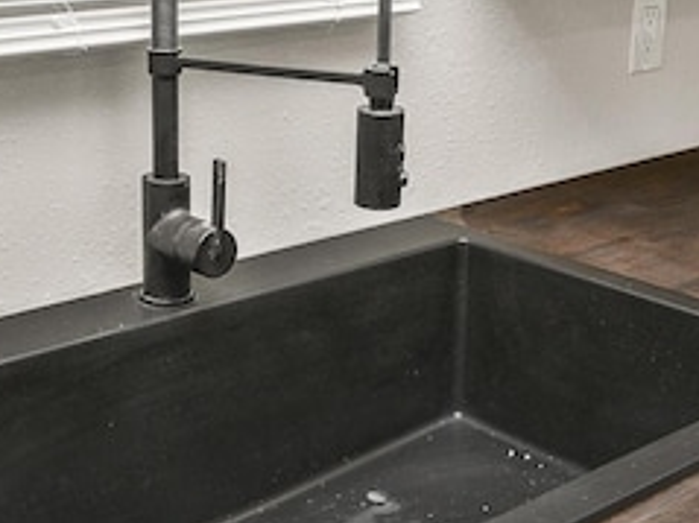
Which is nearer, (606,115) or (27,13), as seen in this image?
(27,13)

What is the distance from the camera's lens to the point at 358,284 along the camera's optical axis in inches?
54.8

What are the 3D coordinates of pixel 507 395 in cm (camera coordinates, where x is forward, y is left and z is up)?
(148, -17, -15)

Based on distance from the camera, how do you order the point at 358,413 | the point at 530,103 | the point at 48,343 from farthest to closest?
the point at 530,103, the point at 358,413, the point at 48,343

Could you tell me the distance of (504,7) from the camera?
162cm

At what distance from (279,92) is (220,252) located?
12.1 inches

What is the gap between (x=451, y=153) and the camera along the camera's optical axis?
162 cm

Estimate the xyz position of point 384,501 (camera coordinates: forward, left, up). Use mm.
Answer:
(1347, -34, -243)

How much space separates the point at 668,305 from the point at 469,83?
415 millimetres

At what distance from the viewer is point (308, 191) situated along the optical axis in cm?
147

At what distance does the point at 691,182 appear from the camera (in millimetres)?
1810

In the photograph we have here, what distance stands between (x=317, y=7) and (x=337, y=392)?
0.42m

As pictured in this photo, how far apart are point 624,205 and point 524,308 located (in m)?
0.31

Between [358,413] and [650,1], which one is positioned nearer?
[358,413]

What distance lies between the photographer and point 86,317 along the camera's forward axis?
1221 mm

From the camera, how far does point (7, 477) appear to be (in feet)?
3.70

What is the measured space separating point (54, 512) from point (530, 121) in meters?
0.85

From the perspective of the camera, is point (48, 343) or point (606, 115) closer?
point (48, 343)

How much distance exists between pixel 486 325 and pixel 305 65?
361 mm

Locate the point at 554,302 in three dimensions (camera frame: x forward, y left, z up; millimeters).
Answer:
(1425, -220, -42)

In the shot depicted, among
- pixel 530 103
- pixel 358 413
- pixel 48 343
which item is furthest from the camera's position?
pixel 530 103

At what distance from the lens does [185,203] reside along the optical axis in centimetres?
121

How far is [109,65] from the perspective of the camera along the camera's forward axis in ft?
4.10
